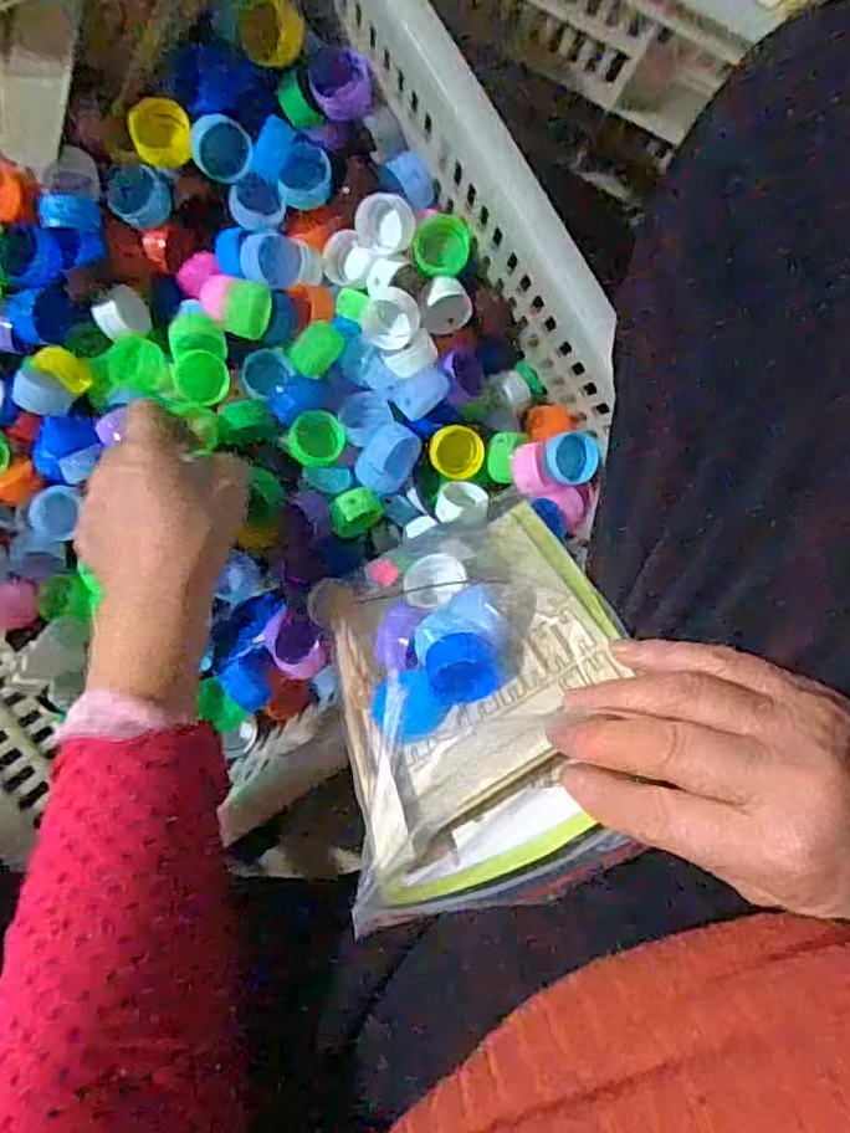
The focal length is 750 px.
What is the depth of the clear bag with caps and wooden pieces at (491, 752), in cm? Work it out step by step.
Edges: (502, 497), (502, 902)
Real size ≈ 19.1 cm
Apparent size = 902 - 497 = 405 px
Depth = focal length × real size / apparent size = 750 × 19.1 / 405 = 35.4 cm
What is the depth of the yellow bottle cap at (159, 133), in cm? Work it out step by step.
Edges: (160, 97), (160, 169)
Real size ≈ 4.1 cm
Apparent size = 169 - 97 = 72 px
Depth = focal length × real size / apparent size = 750 × 4.1 / 72 = 42.7 cm
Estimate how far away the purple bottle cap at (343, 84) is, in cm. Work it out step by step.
Edges: (339, 47), (339, 122)
Real size ≈ 4.1 cm
Apparent size = 122 - 47 = 75 px
Depth = focal length × real size / apparent size = 750 × 4.1 / 75 = 41.0 cm
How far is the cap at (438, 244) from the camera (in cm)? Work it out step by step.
Edges: (441, 213), (441, 276)
Real size ≈ 3.7 cm
Apparent size = 276 - 213 = 63 px
Depth = focal length × real size / apparent size = 750 × 3.7 / 63 = 44.0 cm
